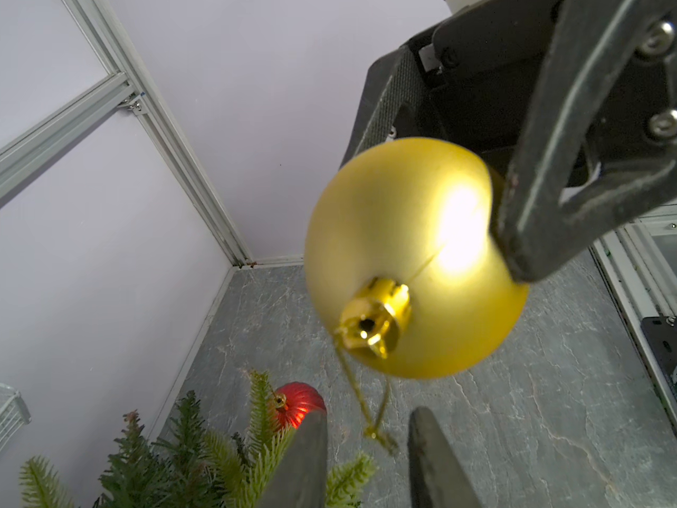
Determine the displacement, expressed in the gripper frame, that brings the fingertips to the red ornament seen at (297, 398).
2.1 inches to the left, then 6.7 inches down, then 5.8 inches forward

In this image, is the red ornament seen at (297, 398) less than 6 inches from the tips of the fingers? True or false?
false

